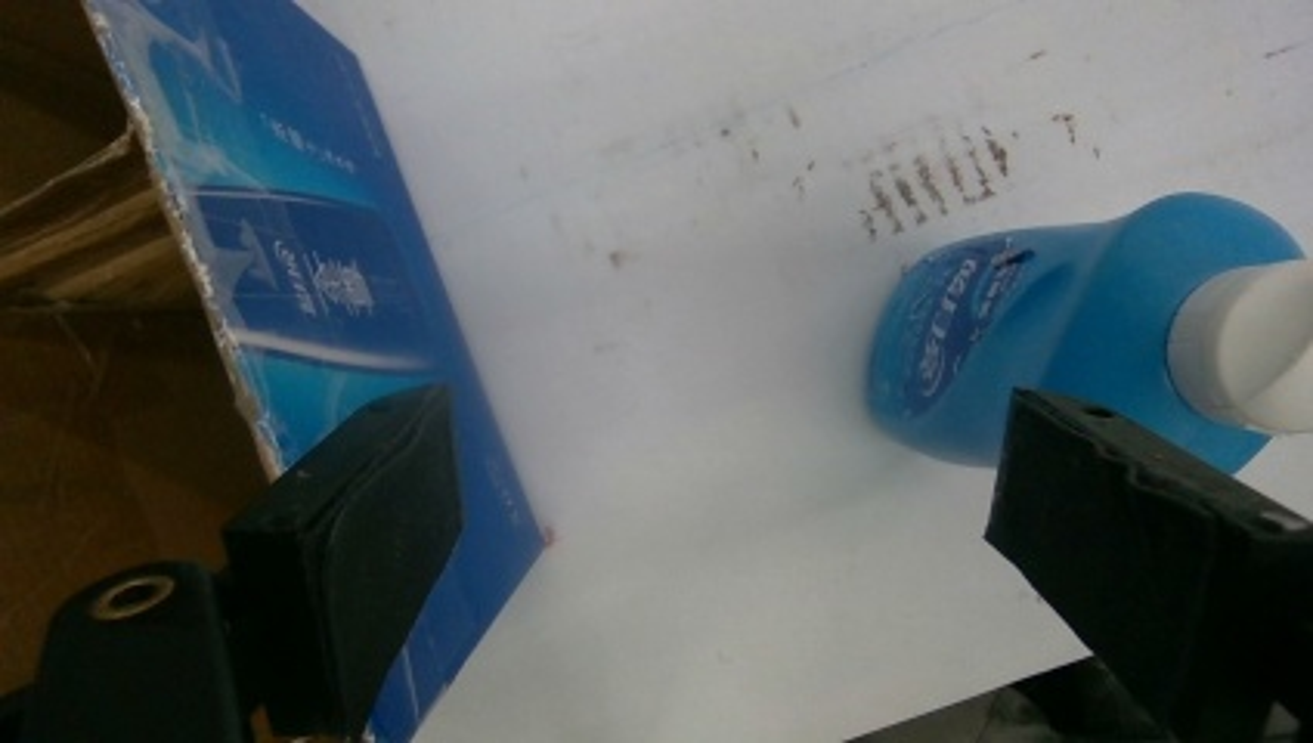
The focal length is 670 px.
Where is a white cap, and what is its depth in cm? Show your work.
Position in the image: (1243, 326)
Opposite edges: (1240, 270), (1240, 422)
Size in the image = 422 − 270 = 152 px
True size ≈ 2.9 cm
Depth = focal length × true size ÷ size in the image = 670 × 2.9 ÷ 152 = 12.8 cm
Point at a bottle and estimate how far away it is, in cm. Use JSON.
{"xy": [1138, 314], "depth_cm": 14.5}
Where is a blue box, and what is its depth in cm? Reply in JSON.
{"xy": [289, 208], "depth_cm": 19.5}
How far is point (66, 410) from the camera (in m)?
0.21
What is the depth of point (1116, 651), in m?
0.07
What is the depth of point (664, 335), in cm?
31.4
